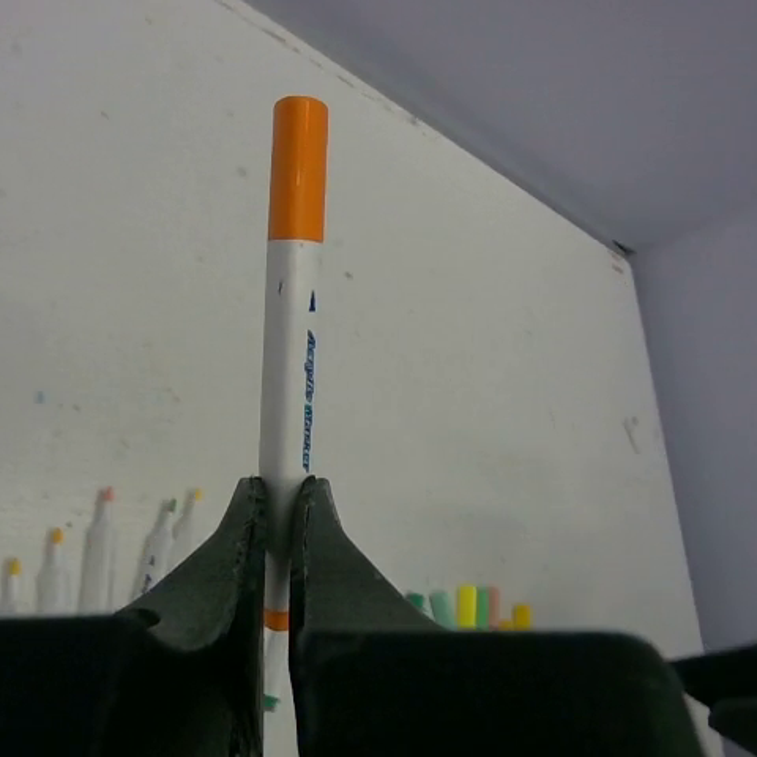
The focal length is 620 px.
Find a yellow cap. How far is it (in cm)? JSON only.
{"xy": [298, 119], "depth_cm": 12.7}
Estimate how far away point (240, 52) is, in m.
0.459
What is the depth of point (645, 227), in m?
0.818
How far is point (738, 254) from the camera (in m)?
0.792
